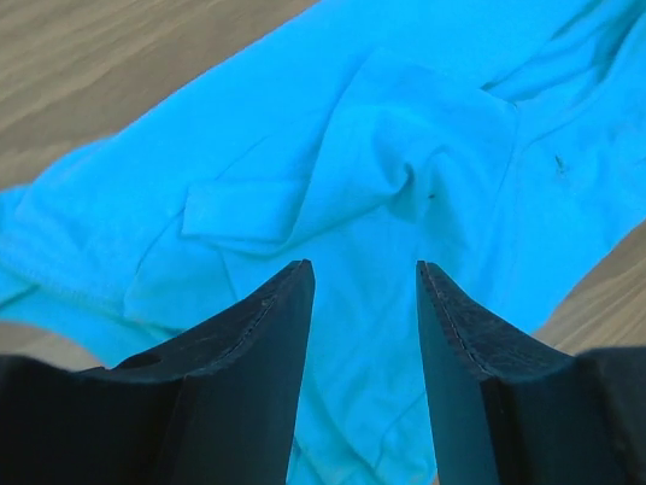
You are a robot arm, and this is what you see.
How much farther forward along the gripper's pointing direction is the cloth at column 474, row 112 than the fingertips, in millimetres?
108 millimetres

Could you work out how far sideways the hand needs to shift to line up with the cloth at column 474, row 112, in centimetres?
Right by 5.2 centimetres

